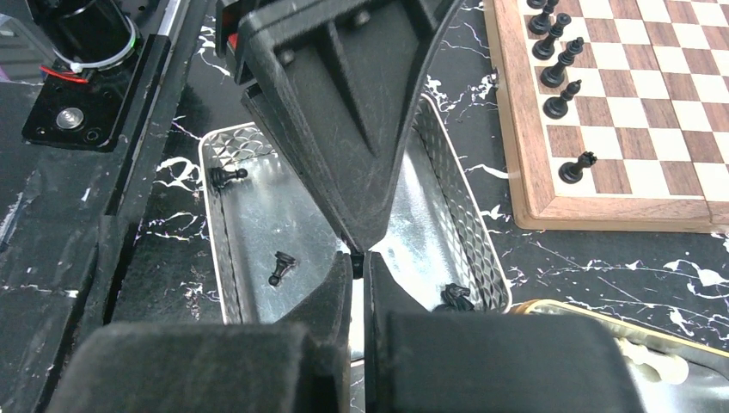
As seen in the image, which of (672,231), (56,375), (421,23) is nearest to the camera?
(421,23)

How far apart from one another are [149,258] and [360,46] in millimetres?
233

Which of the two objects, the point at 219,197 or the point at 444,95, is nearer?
the point at 219,197

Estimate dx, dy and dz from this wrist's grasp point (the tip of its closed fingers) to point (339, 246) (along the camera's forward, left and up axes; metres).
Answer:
(0.130, 0.017, -0.008)

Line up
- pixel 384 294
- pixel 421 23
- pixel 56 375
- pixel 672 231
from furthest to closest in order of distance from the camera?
pixel 672 231
pixel 56 375
pixel 421 23
pixel 384 294

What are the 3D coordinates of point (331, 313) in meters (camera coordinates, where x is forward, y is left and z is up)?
(0.083, 0.008, -0.023)

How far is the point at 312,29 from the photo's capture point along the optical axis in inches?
4.17

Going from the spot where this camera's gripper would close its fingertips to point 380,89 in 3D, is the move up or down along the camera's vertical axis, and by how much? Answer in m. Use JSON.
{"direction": "up", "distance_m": 0.061}

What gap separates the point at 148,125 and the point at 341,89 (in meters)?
0.26

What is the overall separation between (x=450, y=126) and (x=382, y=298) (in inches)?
10.39

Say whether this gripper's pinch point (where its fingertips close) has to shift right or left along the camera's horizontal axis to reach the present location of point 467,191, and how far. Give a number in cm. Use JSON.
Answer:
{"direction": "right", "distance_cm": 7.2}

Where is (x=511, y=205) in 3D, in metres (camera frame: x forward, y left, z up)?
(0.305, -0.120, 0.004)

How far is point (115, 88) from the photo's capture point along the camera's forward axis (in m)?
0.32

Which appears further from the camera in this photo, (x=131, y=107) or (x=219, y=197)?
(x=131, y=107)

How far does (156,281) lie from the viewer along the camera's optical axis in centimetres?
26.6

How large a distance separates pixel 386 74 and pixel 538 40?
280 mm

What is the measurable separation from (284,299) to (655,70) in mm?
378

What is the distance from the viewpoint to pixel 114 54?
12.33 inches

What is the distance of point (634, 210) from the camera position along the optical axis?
0.28 metres

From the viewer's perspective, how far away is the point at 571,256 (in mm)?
293

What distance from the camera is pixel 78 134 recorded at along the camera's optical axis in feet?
0.98

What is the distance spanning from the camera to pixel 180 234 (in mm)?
279

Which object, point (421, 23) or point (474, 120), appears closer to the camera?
point (421, 23)

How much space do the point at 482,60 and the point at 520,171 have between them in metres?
0.13

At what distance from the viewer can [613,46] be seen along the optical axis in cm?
34.1

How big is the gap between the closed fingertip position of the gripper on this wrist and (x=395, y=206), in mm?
149

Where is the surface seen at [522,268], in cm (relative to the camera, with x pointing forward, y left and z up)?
(28.7, -12.1, -4.5)
